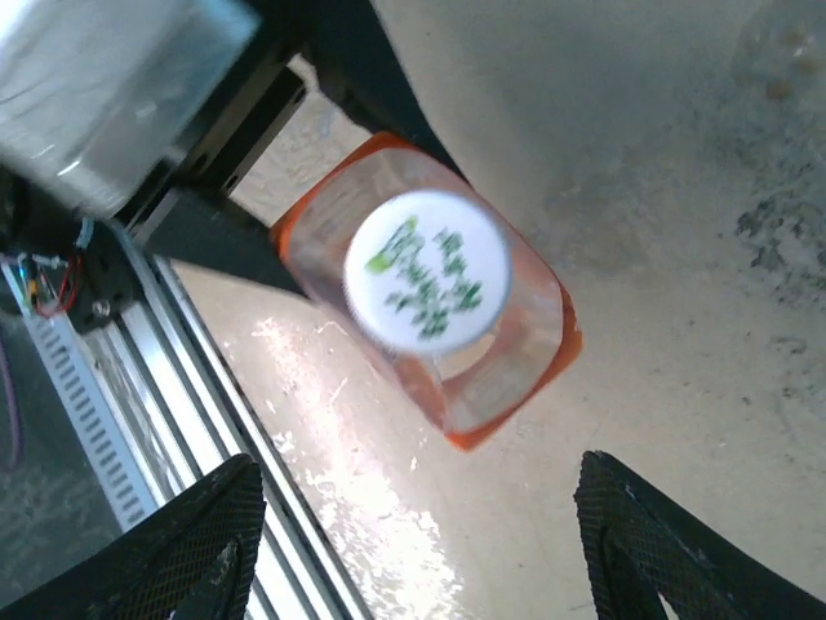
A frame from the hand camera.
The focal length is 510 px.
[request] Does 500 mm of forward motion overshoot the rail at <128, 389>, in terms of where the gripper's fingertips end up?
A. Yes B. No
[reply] A. Yes
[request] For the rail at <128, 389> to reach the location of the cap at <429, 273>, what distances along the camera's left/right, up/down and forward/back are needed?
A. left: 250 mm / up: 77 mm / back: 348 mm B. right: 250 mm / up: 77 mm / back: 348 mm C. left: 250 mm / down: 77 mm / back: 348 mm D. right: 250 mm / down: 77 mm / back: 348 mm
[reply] B. right: 250 mm / up: 77 mm / back: 348 mm
